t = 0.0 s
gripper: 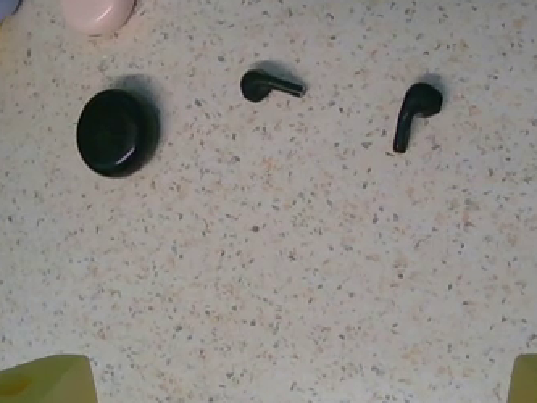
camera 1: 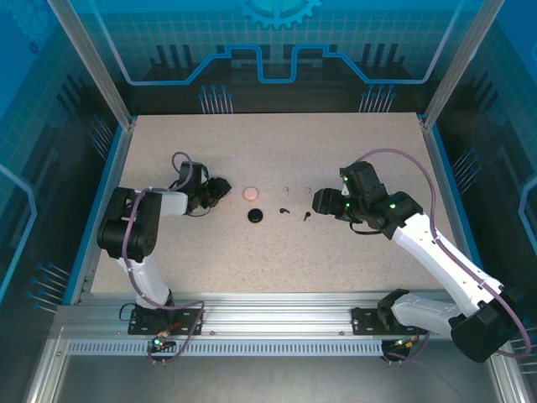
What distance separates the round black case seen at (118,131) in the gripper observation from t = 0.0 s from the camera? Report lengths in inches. 13.2
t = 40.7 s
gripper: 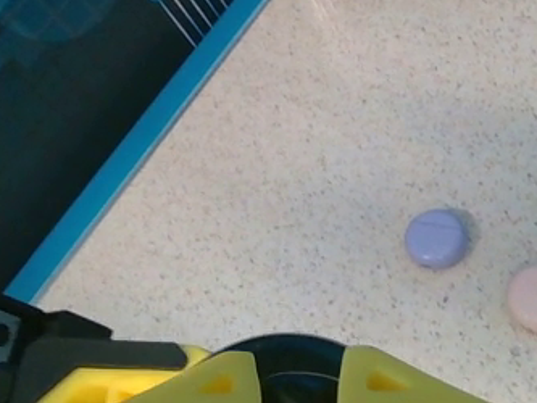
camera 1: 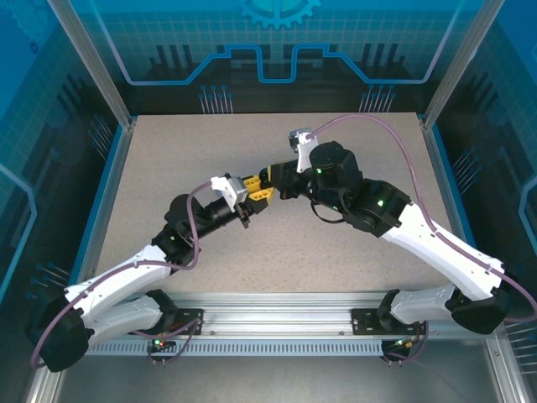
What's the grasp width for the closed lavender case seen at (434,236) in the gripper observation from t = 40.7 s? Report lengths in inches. 2.0
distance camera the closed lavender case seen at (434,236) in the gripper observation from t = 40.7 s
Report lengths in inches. 19.5
